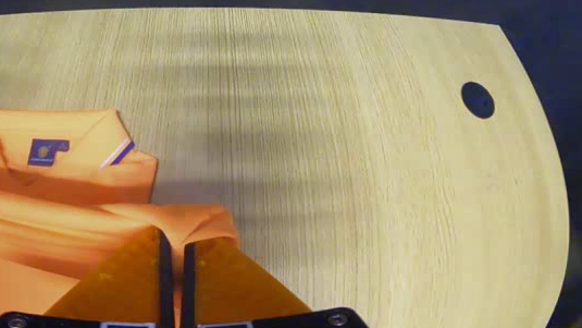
From the lens, point (410, 19) is about 17.0 in away.
The collar at (48, 144) has a depth from the camera of 10.4 in.
Seen from the camera, point (137, 292) lies at a depth of 3.8 in.
For point (424, 228) versus point (362, 316), the deeper object is point (424, 228).
Looking through the camera, point (88, 166) is about 10.3 in away.
distance from the collar at (48, 144) to point (137, 292) is roughly 9.8 in
Of point (54, 156) and point (91, 82), the one in front from the camera's view is point (54, 156).
Straight-line distance, point (410, 19) to point (424, 228): 12.1 in.
